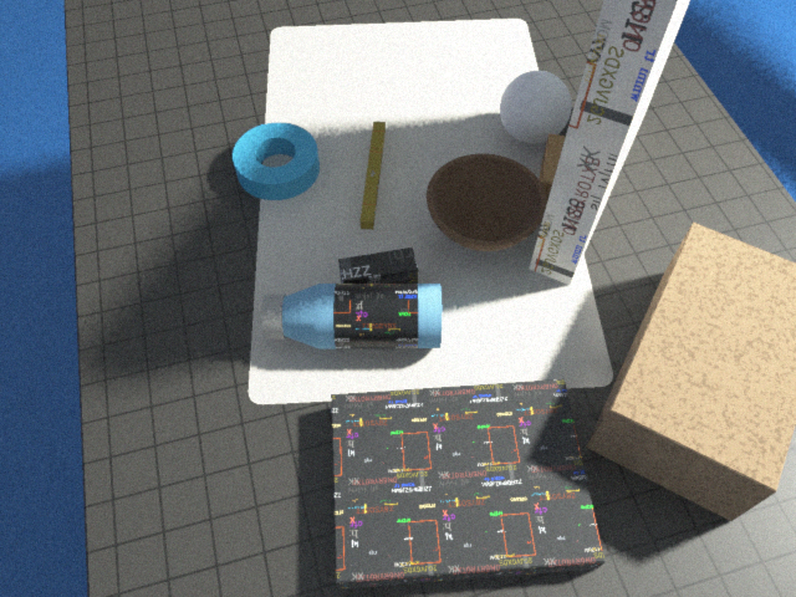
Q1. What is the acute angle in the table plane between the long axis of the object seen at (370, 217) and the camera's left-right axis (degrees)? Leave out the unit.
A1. 86

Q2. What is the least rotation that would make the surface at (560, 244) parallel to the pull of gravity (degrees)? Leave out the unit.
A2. 0

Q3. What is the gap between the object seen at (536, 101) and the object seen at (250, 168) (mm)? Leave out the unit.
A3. 150

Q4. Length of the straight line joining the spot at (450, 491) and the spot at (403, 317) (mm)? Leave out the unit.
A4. 111

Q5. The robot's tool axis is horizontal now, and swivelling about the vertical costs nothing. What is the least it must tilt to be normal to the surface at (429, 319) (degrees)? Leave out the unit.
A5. 53

